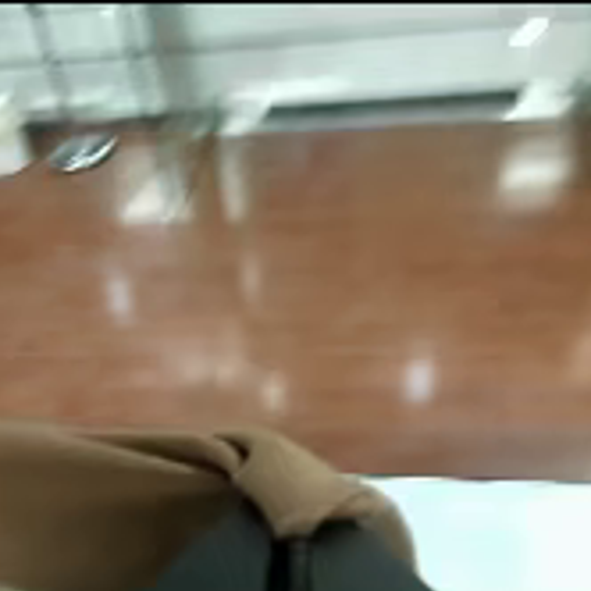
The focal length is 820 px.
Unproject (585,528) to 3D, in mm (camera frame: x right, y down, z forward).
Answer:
(278, 224, 779)

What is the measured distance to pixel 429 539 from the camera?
2.580 feet

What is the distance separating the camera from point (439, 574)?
0.756m

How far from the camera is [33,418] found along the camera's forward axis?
0.990 meters

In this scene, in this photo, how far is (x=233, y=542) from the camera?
0.155 m

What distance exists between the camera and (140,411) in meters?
0.979

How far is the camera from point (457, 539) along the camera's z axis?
30.85 inches

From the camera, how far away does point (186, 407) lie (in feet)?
3.198

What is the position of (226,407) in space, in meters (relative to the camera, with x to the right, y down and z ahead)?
(-0.083, 0.134, 0.967)

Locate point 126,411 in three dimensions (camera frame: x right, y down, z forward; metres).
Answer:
(-0.206, 0.141, 0.982)

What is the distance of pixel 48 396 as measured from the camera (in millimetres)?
1017

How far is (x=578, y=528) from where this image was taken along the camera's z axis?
779mm
